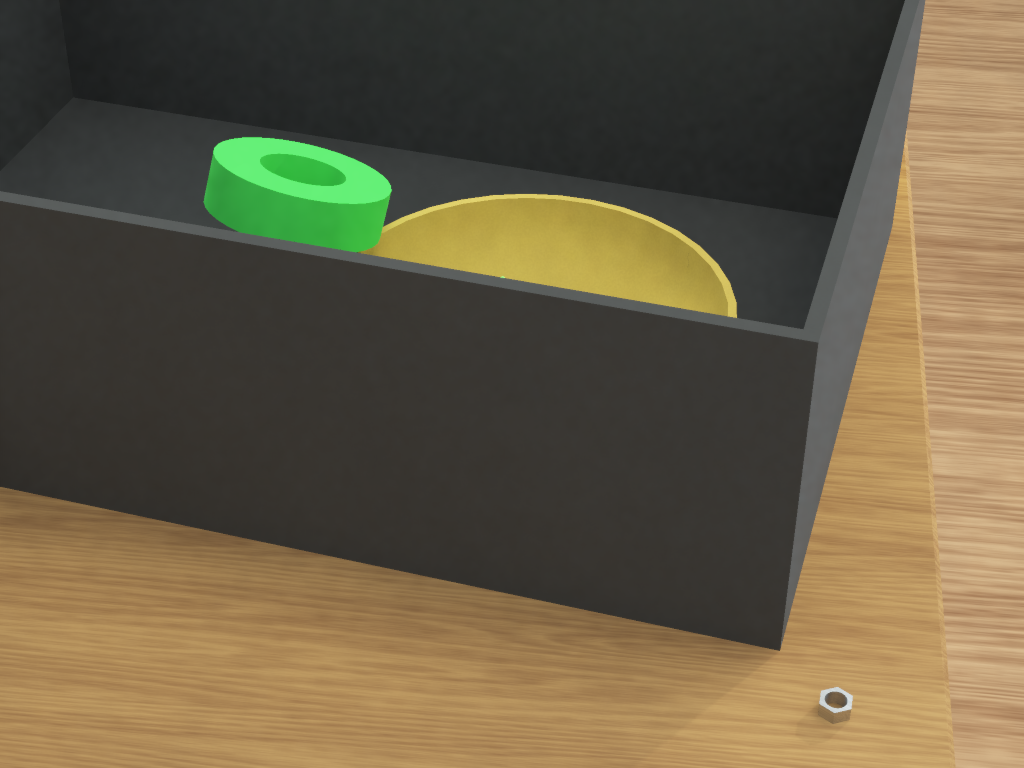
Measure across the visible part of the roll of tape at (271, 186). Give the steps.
True span: about 6.4 cm
Endpoints: (209, 176), (386, 207)
Apparent span = sqrt((386 - 209)^2 + (207 - 176)^2) = 180 px
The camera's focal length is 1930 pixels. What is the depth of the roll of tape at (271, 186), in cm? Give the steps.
Depth = focal length * true span / apparent span = 1930 * 6.4 / 180 = 68.6 cm
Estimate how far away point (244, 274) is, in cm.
58.2
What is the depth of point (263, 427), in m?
0.62
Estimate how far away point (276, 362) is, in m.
0.60
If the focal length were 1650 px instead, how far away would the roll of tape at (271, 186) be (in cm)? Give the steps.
Depth = focal length * true span / apparent span = 1650 * 6.4 / 180 = 58.7 cm
